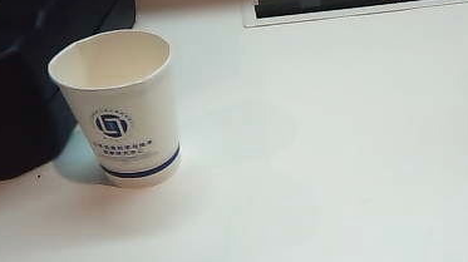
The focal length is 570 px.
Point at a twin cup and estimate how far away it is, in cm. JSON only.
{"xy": [119, 108], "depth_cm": 33.4}
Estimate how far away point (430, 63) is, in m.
0.484
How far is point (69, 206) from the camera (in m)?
0.373
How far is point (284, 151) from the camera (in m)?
0.404
